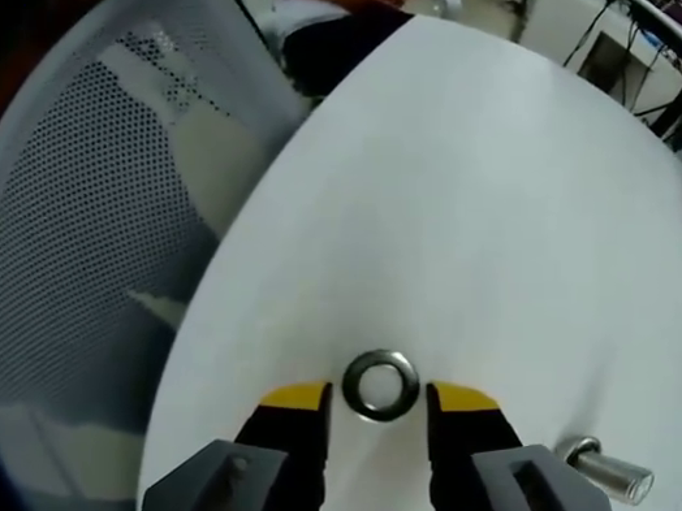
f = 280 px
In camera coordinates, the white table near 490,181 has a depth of 14.5 cm.
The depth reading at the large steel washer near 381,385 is 11.6 cm.
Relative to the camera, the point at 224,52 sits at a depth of 12.6 cm.
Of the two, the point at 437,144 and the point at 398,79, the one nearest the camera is the point at 437,144.
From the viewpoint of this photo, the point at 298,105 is 17.7 cm away.
